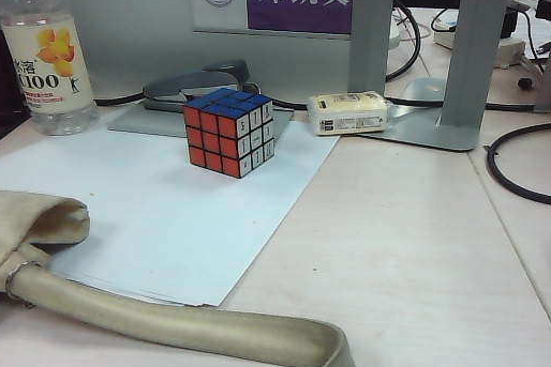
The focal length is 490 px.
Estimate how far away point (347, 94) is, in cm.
52.8
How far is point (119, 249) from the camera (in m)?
0.346
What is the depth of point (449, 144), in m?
0.494
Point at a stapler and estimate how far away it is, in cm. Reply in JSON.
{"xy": [166, 93], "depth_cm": 54.6}
